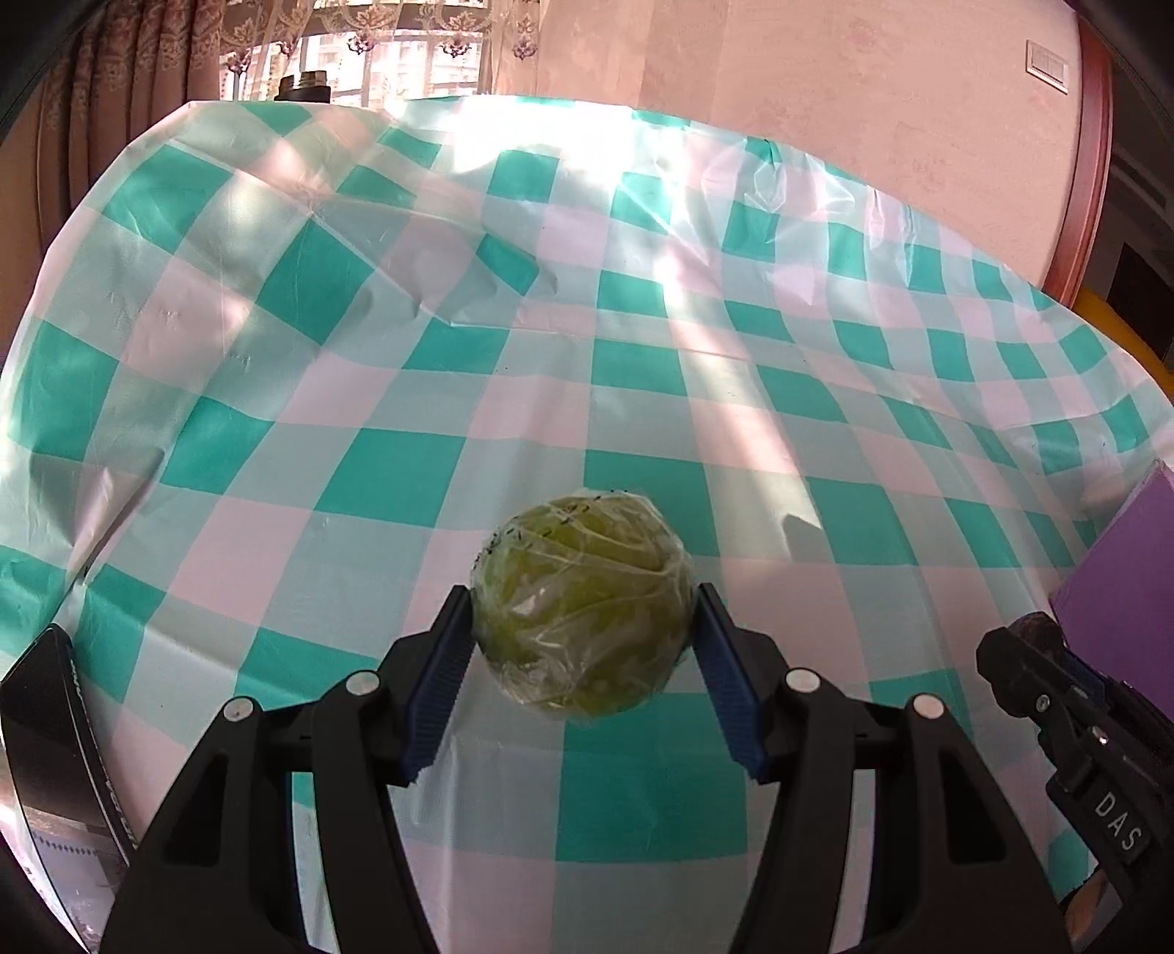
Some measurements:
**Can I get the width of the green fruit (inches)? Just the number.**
2.0

